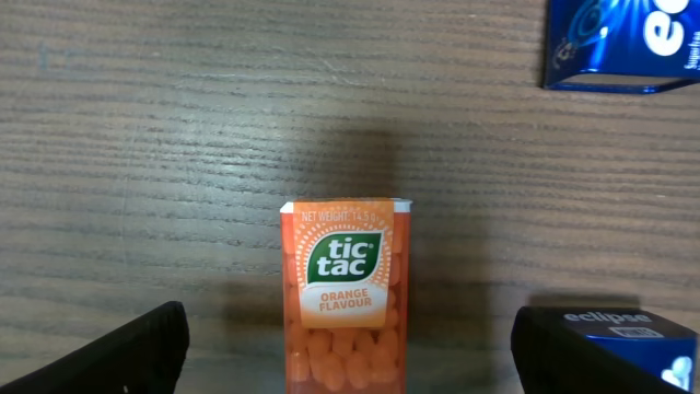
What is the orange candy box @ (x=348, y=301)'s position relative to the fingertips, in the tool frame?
0.001 metres right, 0.003 metres up and 0.008 metres forward
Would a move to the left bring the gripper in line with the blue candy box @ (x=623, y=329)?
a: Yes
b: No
b
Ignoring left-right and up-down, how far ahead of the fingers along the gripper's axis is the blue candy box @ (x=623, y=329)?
0.010 metres
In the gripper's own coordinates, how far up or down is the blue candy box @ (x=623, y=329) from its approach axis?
0.006 metres down
